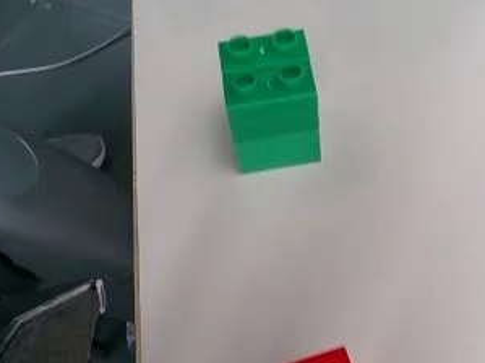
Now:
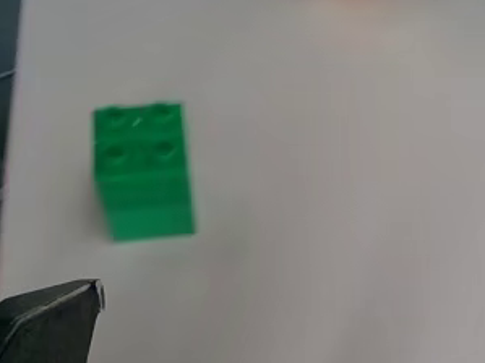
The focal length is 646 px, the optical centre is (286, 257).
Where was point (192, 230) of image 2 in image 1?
[318, 159]
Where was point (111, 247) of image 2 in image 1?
[240, 178]
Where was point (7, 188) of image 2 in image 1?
[137, 130]
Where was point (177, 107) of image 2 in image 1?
[301, 33]
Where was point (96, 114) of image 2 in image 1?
[222, 46]
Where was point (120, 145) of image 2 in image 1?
[249, 72]
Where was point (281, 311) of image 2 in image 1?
[411, 229]
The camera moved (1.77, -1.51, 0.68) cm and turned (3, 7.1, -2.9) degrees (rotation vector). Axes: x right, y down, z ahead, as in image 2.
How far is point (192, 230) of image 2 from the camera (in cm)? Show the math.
In image 1: (318, 159)
Lens distortion: small
Corrected for the turn = (318, 159) rotated by (-3, -7.1, 2.9) degrees = (242, 193)
Disparity in x = 242 - 192 = 50 px
Pixels from centre = 242 - 286 = -44 px
Depth = (focal length * move right - pixels from centre * move ahead) / disparity = (646 * 1.77 - (-44) * 0.68) / 50 = (1143.42 - (-29.92)) / 50 = 1173.34 / 50 = 23.5 cm
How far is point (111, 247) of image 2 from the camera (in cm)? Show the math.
In image 1: (240, 178)
Lens distortion: small
Corrected for the turn = (240, 178) rotated by (-3, -7.1, 2.9) degrees = (162, 207)
Disparity in x = 162 - 111 = 51 px
Pixels from centre = 162 - 286 = -124 px
Depth = (focal length * move right - pixels from centre * move ahead) / disparity = (646 * 1.77 - (-124) * 0.68) / 51 = (1143.42 - (-84.32)) / 51 = 1227.74 / 51 = 24.1 cm
